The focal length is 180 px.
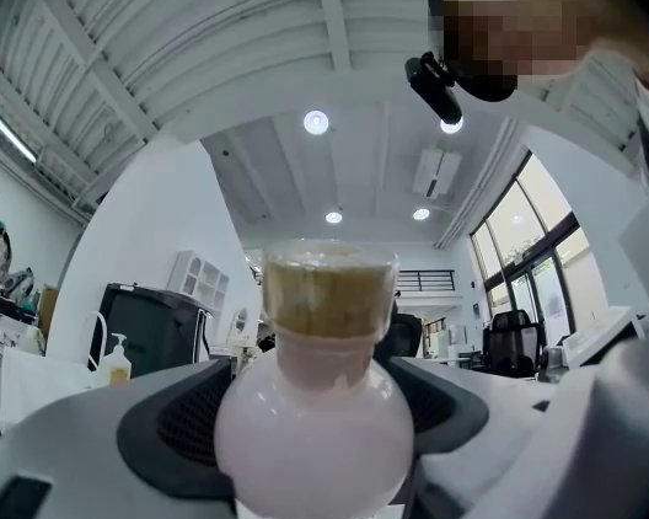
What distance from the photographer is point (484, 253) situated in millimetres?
4765

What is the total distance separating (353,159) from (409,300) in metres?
4.772

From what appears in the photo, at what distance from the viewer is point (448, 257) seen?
6.291m

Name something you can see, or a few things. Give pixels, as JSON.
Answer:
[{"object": "bottle", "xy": [317, 429]}]

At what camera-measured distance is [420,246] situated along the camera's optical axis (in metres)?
6.567

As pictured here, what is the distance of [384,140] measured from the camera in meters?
4.386

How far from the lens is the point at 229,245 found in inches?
130.54

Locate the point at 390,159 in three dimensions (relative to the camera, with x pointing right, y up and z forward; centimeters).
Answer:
(190.9, 288.9, 491.5)

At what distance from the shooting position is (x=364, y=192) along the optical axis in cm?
605.0

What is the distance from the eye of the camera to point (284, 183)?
588.8 centimetres

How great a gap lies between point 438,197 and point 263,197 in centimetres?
594.6

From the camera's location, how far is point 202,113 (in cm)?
116.1

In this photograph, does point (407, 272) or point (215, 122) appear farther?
point (407, 272)

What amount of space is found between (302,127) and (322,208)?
117.89 inches

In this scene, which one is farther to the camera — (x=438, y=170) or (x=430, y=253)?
(x=430, y=253)

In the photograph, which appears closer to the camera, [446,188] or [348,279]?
[348,279]

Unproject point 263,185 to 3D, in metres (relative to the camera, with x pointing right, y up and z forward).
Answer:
(-2.027, 2.544, 5.882)

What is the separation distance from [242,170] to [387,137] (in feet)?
14.009
